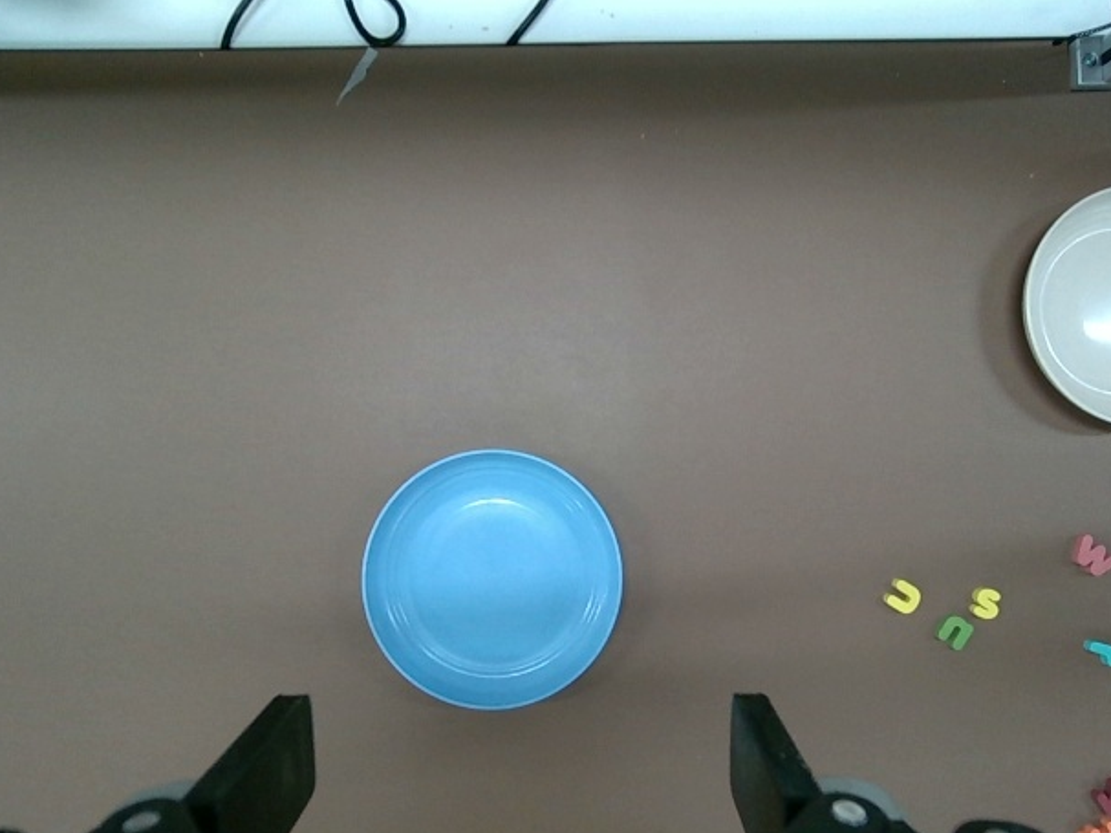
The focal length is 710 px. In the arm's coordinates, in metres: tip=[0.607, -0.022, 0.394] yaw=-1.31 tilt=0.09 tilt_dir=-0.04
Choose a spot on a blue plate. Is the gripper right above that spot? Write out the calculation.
Blue plate: at (493, 579)
Spot straight below the gripper: (544, 519)
Offset right in the image ≈ -0.041 m
Offset up in the image ≈ -0.046 m
Image right, in the arm's axes = (cos(yaw), sin(yaw)) = (cos(-1.31), sin(-1.31)) = (0.258, -0.966)
Image up, in the arm's axes = (-sin(yaw), cos(yaw)) = (0.966, 0.258)
Move = offset right × image right + offset up × image up = -0.041 × (0.258, -0.966) + (-0.046) × (0.966, 0.258) = (-0.055, 0.028) m
Goal = tip + move = (0.607, -0.022) + (-0.055, 0.028) = (0.552, 0.006) m
Distance to move = √((-0.055)² + 0.028²) = 0.062 m
Lined up (within 0.02 m)? 0.062 ≥ 0.02, so no
